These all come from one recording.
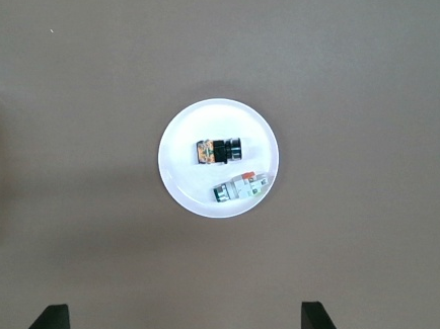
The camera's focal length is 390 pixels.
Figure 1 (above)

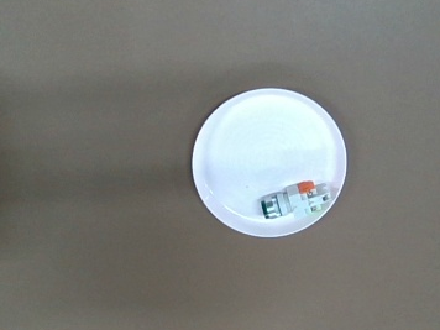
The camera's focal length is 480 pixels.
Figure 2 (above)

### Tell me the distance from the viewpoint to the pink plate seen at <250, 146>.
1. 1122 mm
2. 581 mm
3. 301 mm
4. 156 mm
2

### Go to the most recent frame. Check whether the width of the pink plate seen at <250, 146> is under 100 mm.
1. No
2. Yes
1

